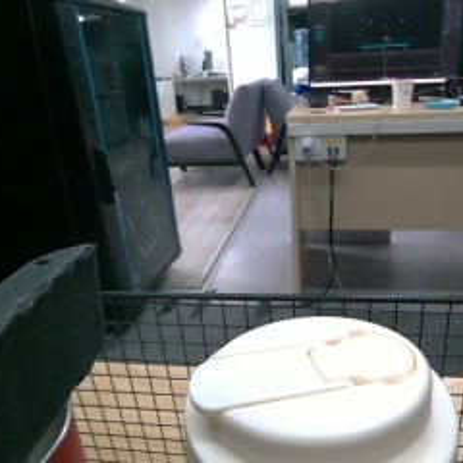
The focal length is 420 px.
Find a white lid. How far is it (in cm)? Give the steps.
Position in the image: (313, 390)
Edges: (190, 389), (444, 389)
Size in pixels = 444 - 190 = 254 px
Actual size ~ 7.8 cm
Depth = focal length * actual size / size in pixels = 420 * 7.8 / 254 = 12.9 cm
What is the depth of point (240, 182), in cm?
332.3
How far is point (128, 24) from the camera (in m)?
1.488
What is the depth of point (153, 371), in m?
0.418
